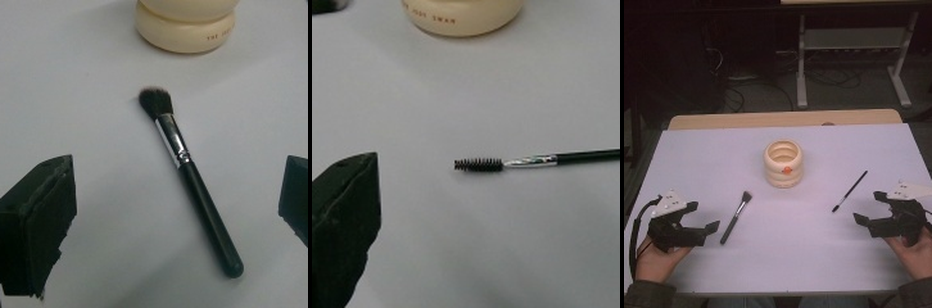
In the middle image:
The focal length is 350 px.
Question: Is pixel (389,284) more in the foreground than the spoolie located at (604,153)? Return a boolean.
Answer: True

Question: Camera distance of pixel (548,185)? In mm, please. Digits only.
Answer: 187

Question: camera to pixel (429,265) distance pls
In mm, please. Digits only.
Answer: 166

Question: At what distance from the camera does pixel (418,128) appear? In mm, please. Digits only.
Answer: 220

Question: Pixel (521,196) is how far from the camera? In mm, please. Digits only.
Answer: 184

